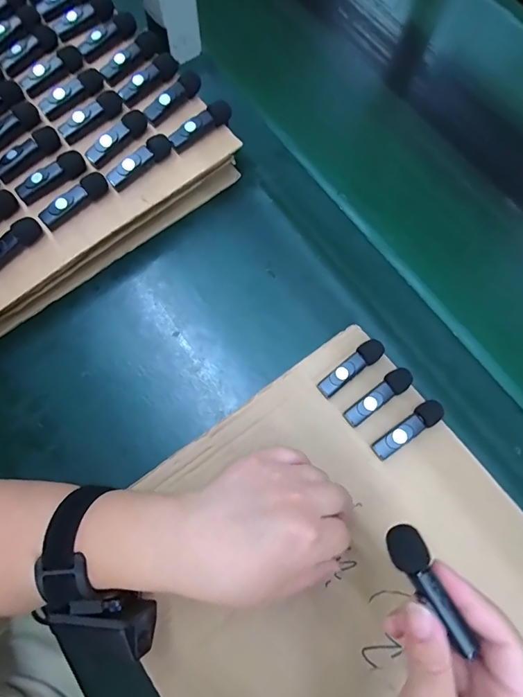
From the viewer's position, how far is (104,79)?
0.376 m

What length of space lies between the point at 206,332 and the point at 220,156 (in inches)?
6.48

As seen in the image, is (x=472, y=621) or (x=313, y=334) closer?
(x=472, y=621)

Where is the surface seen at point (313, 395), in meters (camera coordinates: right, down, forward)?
(0.045, 0.041, 0.342)

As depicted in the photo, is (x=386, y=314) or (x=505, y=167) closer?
(x=386, y=314)

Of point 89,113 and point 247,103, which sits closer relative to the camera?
point 89,113

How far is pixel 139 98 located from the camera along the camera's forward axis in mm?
376

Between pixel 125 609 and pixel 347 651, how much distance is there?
6.45 inches

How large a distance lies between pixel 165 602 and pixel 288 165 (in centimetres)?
41.4

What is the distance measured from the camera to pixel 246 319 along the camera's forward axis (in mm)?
370

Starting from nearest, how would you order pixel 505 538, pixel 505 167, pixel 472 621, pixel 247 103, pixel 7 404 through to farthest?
pixel 472 621 → pixel 505 538 → pixel 7 404 → pixel 247 103 → pixel 505 167

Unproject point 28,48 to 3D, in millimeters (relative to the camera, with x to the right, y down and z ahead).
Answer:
(-228, -294, 388)

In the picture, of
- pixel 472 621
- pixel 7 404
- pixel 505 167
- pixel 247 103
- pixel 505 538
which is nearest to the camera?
pixel 472 621

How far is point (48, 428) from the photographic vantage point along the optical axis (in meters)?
0.343

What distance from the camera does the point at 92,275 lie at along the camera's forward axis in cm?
38.2

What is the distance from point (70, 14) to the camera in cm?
39.2

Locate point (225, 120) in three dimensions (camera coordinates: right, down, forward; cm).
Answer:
(-3.3, -21.2, 36.8)

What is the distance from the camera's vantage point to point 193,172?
14.34 inches

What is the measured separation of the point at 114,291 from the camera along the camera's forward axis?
0.385 metres

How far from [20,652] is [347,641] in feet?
0.902

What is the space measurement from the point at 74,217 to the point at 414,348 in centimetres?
32.3

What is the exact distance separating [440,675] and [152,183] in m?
0.397

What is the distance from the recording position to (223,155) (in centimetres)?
36.9
